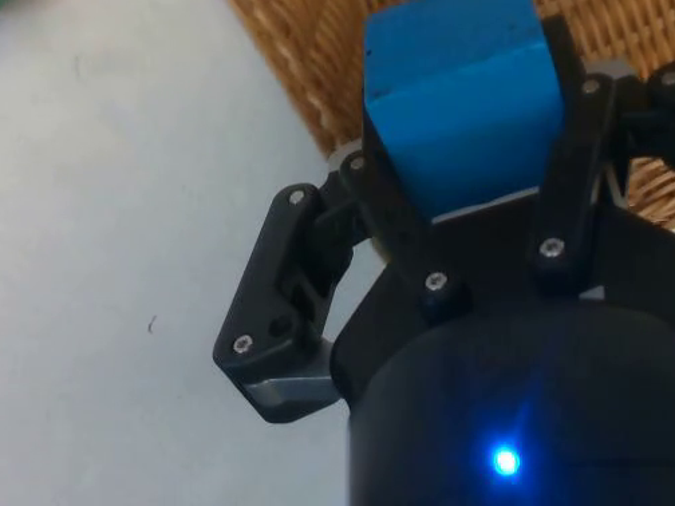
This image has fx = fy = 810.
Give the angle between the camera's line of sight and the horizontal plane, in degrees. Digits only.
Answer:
46
